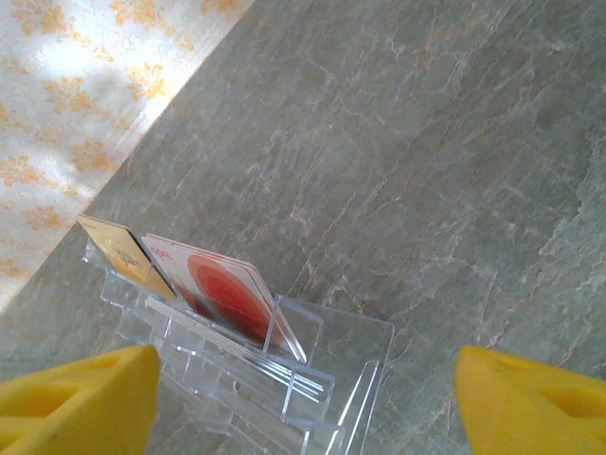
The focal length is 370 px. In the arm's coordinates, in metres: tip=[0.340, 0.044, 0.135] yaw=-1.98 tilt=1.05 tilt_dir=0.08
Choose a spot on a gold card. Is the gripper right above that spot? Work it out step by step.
Gold card: at (115, 239)
Where the gripper would land: (465, 375)
Error right in the image: about -0.156 m
Error up in the image: about 0.076 m
Image right, in the arm's axes = (cos(yaw), sin(yaw)) = (cos(-1.98), sin(-1.98)) = (-0.398, -0.917)
Image up, in the arm's axes = (-sin(yaw), cos(yaw)) = (0.917, -0.398)
Move = error right * image right + error up * image up = -0.156 * (-0.398, -0.917) + 0.076 * (0.917, -0.398) = (0.132, 0.113) m
Goal = tip + move = (0.340, 0.044) + (0.132, 0.113) = (0.472, 0.157) m
Distance to move = sqrt(0.132^2 + 0.113^2) = 0.174 m
Lined up (within 0.02 m)? 0.174 >= 0.02, so no
